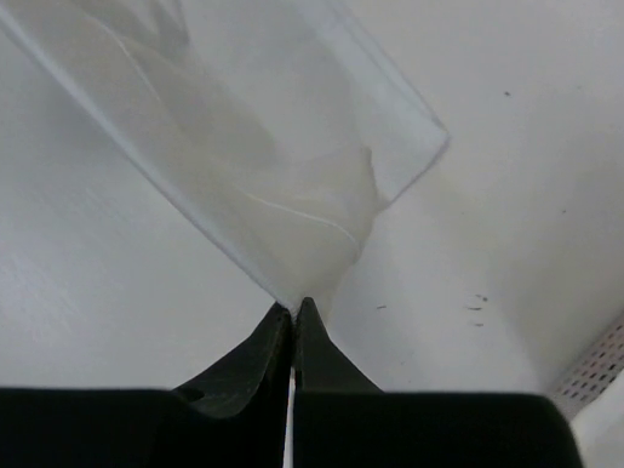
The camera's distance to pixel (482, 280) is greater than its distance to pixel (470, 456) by 368 millimeters.
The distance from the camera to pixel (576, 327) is 410 millimeters.
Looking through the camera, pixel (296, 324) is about 119 millimeters away.
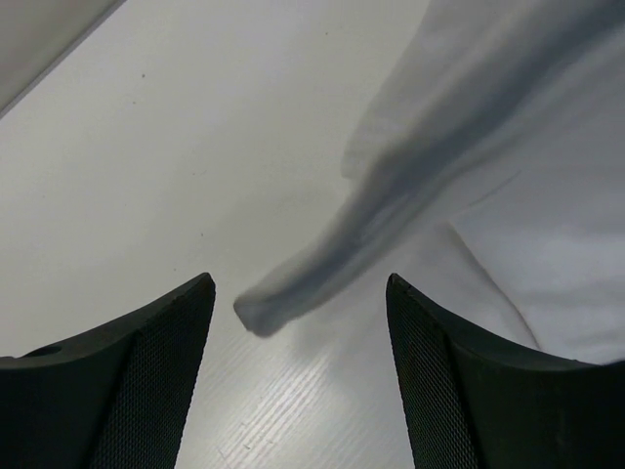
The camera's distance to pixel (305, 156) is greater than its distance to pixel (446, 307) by 45 millimeters.
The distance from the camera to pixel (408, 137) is 335 millimeters.
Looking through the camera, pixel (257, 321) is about 313 millimeters away.
